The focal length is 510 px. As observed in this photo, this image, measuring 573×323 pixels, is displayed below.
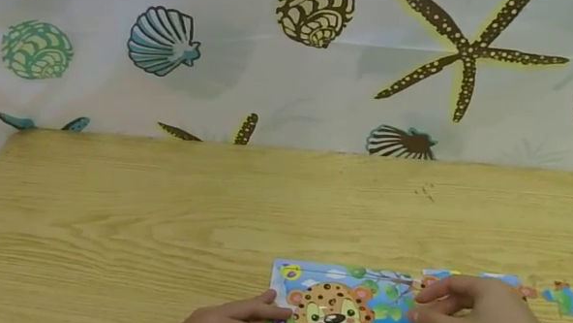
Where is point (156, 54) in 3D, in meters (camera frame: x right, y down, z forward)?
(-0.151, -0.137, 0.583)

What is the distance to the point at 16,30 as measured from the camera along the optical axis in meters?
0.575

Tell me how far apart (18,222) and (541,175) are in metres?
0.660

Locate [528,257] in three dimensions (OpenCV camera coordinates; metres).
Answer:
(0.272, 0.120, 0.602)

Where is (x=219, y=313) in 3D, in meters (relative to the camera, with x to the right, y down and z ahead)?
(-0.061, 0.152, 0.468)

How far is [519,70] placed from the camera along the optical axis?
23.00 inches

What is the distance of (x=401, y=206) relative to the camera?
64.6 centimetres

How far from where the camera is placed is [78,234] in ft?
1.916

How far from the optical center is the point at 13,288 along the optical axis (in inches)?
20.78

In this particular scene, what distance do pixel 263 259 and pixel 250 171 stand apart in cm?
15.1

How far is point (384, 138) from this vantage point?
2.252ft

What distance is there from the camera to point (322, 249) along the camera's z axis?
586 mm

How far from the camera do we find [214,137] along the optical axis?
2.347 ft

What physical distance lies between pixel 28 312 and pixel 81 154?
255mm

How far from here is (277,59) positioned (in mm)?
600

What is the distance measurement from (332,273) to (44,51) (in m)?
0.451
